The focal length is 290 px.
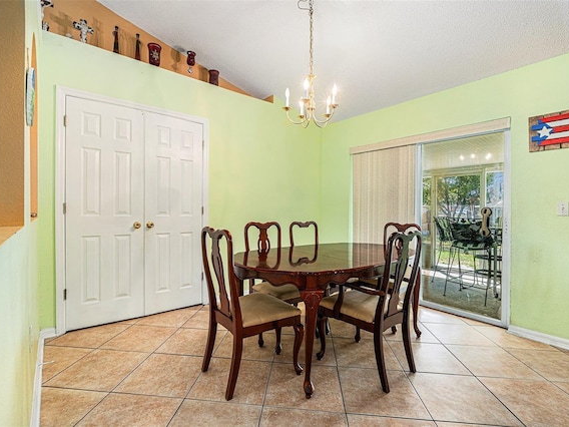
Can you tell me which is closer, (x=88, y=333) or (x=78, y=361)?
(x=78, y=361)

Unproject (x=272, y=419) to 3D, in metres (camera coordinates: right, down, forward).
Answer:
(-0.06, 1.10, 1.57)

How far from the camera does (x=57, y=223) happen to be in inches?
98.0

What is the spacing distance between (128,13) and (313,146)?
2.75 m

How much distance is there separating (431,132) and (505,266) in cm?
155

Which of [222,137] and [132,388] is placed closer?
[132,388]

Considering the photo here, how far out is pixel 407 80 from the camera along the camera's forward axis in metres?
3.20

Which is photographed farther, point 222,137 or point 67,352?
point 222,137

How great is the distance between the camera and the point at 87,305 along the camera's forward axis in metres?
2.64

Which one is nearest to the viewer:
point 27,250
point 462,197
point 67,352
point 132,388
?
point 27,250

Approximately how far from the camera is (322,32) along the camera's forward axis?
2.76 meters

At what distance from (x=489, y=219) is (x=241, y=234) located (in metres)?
2.74

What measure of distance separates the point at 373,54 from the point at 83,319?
3714 millimetres

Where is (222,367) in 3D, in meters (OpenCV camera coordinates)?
(-0.44, 1.09, 2.08)

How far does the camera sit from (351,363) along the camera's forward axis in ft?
7.12

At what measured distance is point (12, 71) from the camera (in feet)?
3.94

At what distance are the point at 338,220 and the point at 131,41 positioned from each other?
3330 millimetres

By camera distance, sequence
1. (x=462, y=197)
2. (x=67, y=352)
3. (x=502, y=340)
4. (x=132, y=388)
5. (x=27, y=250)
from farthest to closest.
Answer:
(x=462, y=197) → (x=502, y=340) → (x=67, y=352) → (x=132, y=388) → (x=27, y=250)

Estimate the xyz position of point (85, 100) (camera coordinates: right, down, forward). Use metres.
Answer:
(-1.79, -1.01, 2.60)

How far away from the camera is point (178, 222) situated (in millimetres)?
3183

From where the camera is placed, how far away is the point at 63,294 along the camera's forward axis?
8.27ft

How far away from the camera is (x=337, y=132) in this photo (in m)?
4.38

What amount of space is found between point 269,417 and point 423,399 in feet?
3.01
